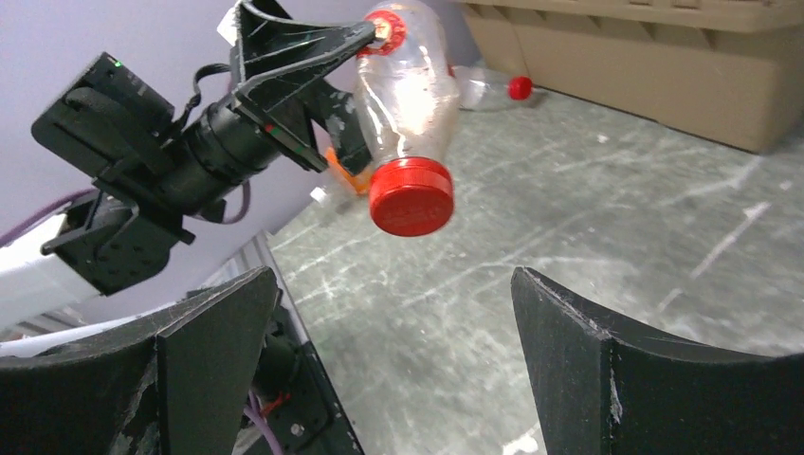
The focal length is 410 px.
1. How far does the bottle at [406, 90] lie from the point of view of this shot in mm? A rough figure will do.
212 millimetres
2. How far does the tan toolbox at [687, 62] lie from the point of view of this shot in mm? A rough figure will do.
369 millimetres
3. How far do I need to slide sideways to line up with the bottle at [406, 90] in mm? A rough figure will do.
right: 4 millimetres
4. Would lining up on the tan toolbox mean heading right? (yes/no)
yes
